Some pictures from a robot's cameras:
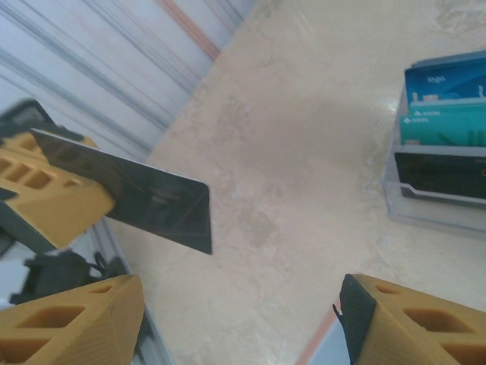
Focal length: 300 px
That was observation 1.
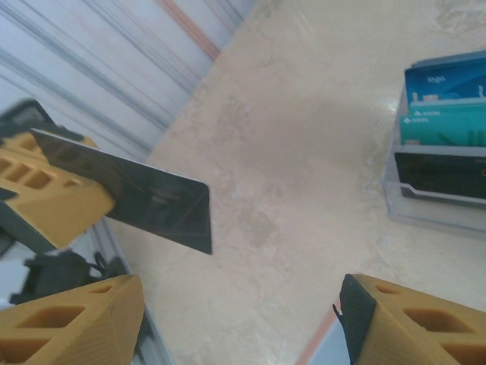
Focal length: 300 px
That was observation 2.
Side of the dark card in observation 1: left.
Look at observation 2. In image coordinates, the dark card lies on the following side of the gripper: left.
